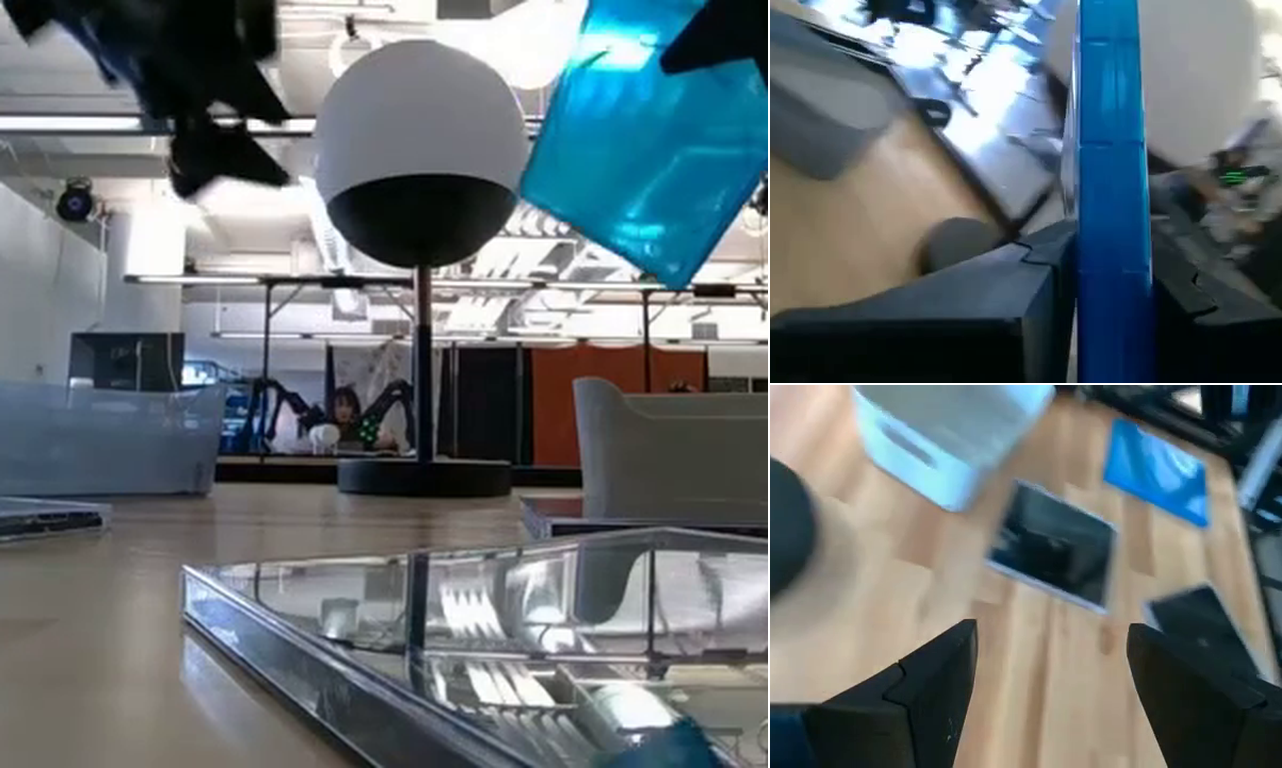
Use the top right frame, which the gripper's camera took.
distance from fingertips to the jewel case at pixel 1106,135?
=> 4.0 cm
